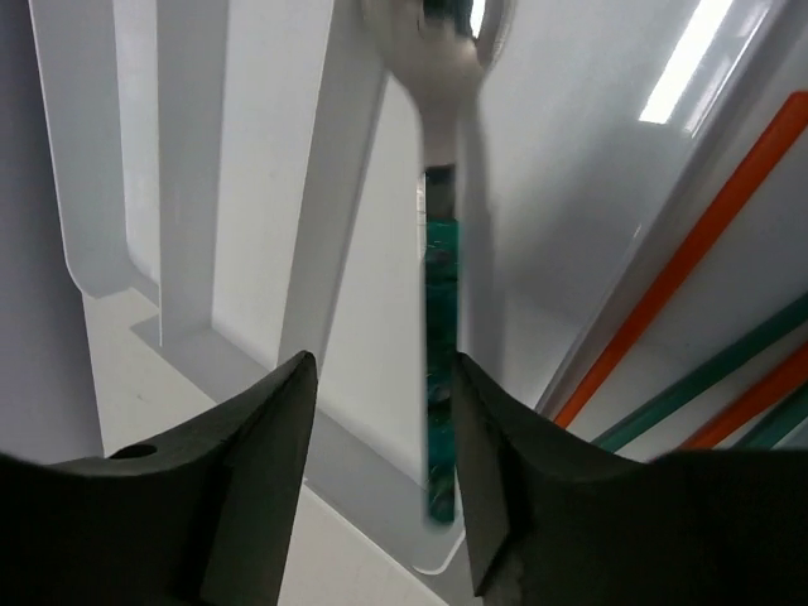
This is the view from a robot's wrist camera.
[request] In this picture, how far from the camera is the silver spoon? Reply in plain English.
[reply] 5.9 inches or so.
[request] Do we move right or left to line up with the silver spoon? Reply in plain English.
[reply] Pretty sure it's right.
